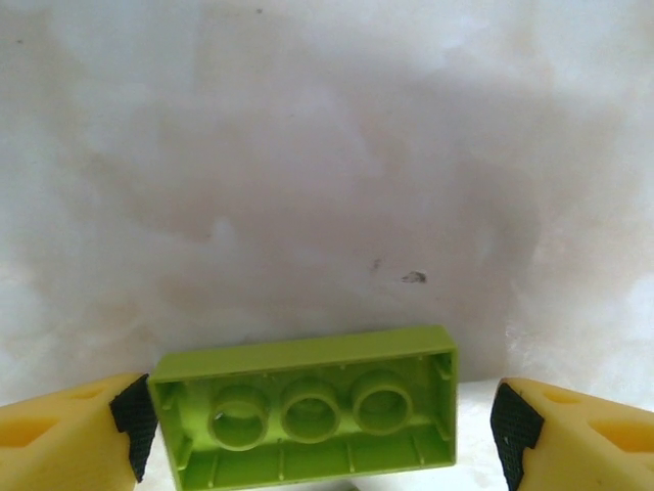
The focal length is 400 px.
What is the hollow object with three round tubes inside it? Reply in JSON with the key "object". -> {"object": "toy building brick"}
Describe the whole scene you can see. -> A lime green toy building brick lies between my two yellow gripper fingers, which have black pads, with its open underside facing me. The surface around it is pale and mottled, a bit like marble, with a few small dark specks. Most of the surface beyond the brick is empty.
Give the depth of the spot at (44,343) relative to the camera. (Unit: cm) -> 9.3 cm
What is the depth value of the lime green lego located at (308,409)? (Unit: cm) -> 9.4 cm
